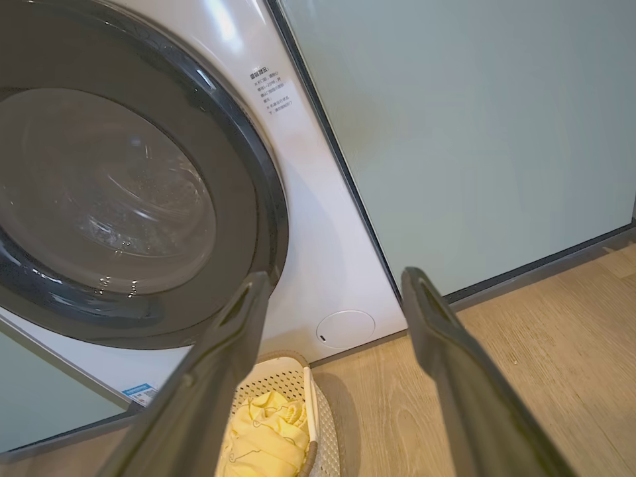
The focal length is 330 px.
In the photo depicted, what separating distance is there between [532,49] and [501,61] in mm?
39

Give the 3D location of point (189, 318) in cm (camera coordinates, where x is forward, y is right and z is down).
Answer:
(51.1, -19.8, 12.3)

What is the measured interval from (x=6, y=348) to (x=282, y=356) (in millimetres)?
490

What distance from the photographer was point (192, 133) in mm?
358

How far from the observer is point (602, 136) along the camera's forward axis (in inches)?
16.70

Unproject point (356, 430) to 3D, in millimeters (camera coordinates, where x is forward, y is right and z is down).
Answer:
(554, 65, 331)

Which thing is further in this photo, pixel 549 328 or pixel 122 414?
pixel 122 414

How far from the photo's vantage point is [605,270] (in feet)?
1.88

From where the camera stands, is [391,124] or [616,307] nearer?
[391,124]

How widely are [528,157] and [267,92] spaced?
1.170ft

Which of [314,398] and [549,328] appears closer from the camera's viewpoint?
[314,398]

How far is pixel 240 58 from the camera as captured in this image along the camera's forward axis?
1.112ft

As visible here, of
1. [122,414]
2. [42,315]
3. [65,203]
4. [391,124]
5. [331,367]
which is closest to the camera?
[391,124]

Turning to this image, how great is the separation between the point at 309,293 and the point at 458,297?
278mm

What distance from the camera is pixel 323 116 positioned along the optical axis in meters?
0.38

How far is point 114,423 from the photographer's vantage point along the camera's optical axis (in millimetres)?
800

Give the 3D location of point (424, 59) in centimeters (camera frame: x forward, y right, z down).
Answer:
(35.3, 11.9, -19.9)

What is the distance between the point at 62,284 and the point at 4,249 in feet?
0.28

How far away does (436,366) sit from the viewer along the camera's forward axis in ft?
0.25

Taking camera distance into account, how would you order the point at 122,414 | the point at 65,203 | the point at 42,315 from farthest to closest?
the point at 122,414 → the point at 42,315 → the point at 65,203

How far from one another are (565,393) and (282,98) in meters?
0.57

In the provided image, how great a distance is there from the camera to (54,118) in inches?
14.41

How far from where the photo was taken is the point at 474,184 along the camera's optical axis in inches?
17.76
